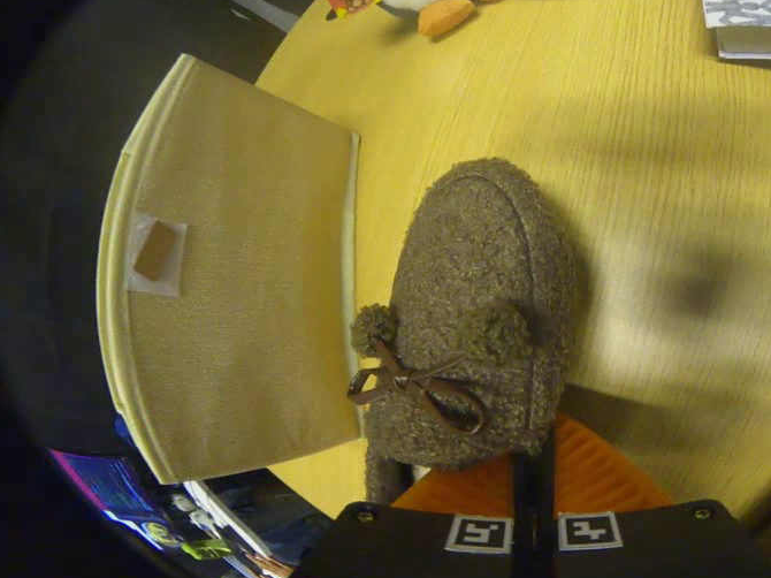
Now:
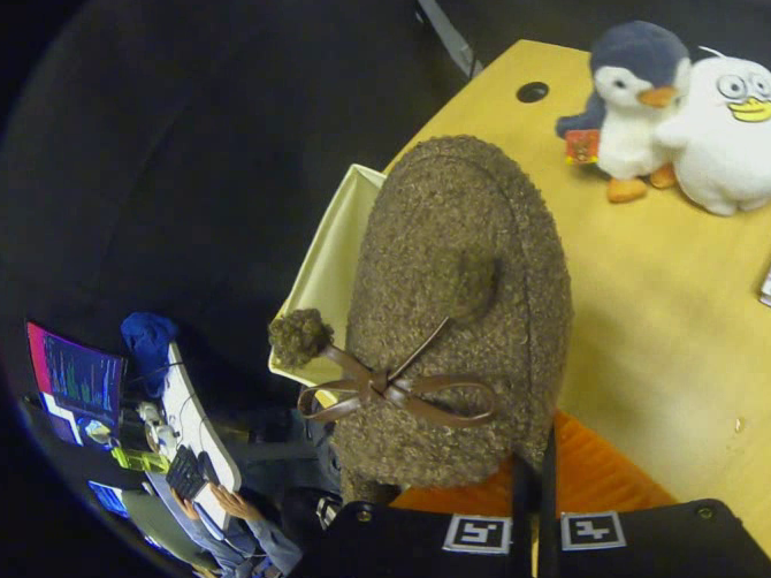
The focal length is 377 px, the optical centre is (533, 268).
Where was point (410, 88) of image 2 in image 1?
hidden
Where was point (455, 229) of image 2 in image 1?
moved
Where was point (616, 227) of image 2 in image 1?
[450, 63]
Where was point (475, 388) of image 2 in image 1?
moved
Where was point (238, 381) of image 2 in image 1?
hidden
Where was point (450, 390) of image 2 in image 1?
moved
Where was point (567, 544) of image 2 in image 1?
on the gripper
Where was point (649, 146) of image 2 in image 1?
out of view
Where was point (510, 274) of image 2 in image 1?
moved
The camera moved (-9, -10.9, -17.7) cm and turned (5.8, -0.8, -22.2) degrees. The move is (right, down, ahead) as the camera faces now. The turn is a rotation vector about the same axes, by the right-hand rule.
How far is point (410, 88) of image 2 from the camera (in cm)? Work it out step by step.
In image 1: hidden, so can't triangulate
Estimated depth ≈ 86.4 cm
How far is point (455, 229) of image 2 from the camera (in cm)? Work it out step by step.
In image 1: it moved, so can't triangulate
Estimated depth ≈ 12.0 cm
